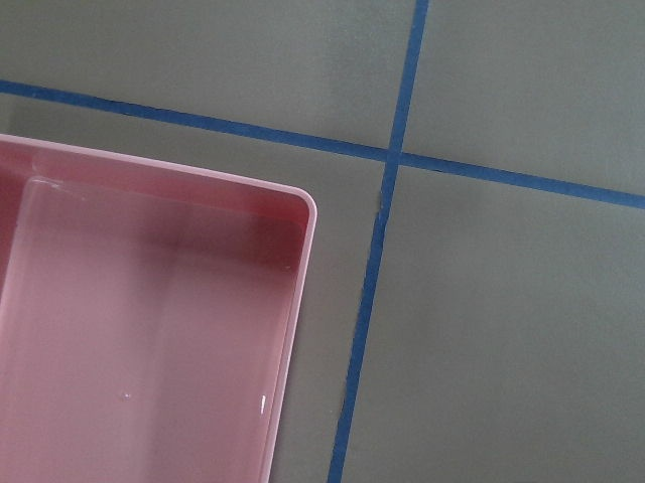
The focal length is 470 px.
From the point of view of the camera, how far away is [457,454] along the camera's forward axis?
359 mm

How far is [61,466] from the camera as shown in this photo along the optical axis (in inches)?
14.02

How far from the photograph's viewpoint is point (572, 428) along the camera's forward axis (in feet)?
1.180

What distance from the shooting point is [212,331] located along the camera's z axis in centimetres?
36.2

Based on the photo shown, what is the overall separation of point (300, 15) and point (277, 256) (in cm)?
19.6

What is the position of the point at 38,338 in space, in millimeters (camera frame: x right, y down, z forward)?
(-222, 77, 362)

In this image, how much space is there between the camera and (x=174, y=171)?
270 mm

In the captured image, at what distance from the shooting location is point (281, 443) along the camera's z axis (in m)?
0.359

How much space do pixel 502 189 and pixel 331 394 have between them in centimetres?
21.0

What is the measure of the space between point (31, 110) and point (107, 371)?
0.714 ft

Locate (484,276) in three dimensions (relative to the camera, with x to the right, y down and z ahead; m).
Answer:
(0.126, 0.029, 0.366)

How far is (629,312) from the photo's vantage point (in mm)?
364

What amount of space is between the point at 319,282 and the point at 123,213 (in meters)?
0.164

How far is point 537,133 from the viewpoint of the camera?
37.2cm

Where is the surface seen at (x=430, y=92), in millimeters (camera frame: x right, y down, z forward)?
(86, -119, 374)

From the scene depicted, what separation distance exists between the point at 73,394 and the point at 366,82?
0.337 meters

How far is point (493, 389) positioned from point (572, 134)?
21.2cm

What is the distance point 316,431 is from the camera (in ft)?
1.181
